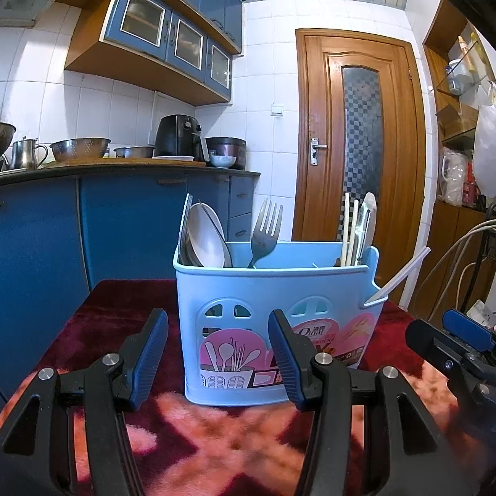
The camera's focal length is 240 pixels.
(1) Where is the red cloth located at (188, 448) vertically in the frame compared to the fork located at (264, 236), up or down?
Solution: down
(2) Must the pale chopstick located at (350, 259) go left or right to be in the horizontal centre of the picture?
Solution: left
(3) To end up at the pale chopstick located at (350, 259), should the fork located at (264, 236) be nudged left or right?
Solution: right
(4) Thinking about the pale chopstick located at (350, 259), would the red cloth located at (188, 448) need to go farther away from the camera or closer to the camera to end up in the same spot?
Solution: farther
